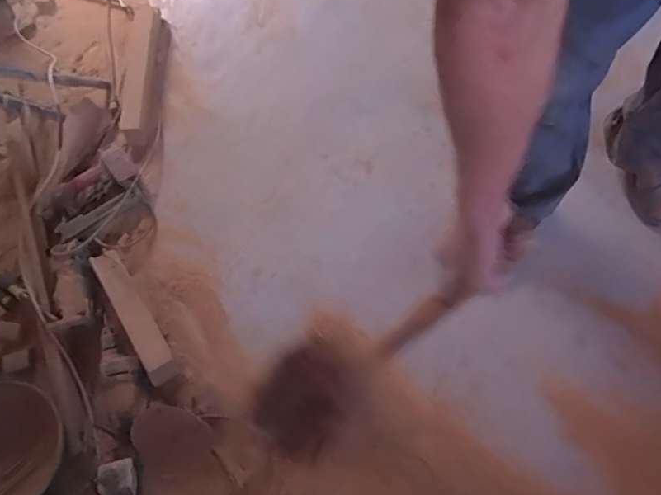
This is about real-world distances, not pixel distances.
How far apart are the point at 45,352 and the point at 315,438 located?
650 millimetres

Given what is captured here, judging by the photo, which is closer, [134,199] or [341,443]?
[341,443]

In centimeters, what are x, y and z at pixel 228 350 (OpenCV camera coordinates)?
(-22.2, 22.3, 104.6)

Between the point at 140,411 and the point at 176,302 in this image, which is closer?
the point at 140,411

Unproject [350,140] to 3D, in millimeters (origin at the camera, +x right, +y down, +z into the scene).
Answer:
(51, -275, 1238)

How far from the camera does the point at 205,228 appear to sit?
119.2 cm

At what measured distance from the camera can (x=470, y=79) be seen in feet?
1.188

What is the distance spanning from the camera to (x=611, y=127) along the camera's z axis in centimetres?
109.0

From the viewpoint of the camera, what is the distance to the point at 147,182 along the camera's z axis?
1223 millimetres

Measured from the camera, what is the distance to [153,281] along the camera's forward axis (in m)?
1.132

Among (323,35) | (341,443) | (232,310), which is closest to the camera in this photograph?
(341,443)

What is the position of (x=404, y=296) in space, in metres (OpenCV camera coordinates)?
(0.160, 0.106, 1.034)

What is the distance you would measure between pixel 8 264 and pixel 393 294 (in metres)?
0.947

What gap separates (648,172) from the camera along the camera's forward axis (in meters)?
1.051

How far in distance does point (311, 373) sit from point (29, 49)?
1228 mm

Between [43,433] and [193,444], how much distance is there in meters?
0.361

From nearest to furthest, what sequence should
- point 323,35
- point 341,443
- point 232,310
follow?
1. point 341,443
2. point 232,310
3. point 323,35

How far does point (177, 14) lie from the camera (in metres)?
1.413

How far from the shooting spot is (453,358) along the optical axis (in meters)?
1.026

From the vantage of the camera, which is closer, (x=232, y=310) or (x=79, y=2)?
(x=232, y=310)

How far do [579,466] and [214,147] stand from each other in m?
1.122

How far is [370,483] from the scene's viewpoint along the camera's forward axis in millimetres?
1018

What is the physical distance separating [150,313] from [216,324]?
0.158m
